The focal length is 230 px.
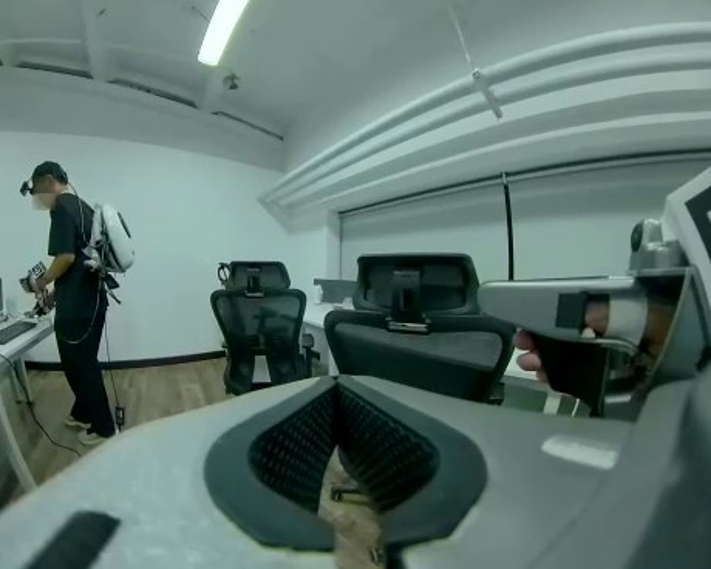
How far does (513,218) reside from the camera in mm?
1428

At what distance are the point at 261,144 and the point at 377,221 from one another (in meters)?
1.96

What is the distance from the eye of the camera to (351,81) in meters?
2.00

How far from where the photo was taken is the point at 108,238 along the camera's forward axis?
83.4 cm

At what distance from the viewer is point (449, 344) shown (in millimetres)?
541

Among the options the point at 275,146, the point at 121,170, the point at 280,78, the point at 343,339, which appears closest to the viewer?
the point at 343,339

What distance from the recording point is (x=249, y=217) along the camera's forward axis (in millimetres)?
2569

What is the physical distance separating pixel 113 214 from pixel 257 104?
2.37 meters

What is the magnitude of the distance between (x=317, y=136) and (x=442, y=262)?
2.59 meters

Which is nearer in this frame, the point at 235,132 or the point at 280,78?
the point at 280,78

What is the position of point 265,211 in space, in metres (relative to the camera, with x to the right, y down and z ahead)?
(-1.134, -0.929, 2.712)

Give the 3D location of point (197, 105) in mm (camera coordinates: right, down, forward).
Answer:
(-1865, -2156, 1960)

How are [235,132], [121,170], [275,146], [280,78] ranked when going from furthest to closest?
[275,146] > [235,132] > [280,78] > [121,170]

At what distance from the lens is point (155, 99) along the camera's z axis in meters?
1.59

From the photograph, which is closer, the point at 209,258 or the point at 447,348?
the point at 447,348

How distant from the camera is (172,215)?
1.94 meters

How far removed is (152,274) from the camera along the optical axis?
6.045ft

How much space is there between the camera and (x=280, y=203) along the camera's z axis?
2.72m

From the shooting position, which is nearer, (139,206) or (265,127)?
(139,206)

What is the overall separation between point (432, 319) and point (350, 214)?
2113 millimetres

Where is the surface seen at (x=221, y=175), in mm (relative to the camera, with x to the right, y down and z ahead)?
(-1549, -1275, 2283)

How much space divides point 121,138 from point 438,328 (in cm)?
315.6

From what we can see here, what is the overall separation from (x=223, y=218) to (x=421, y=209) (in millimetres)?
2117
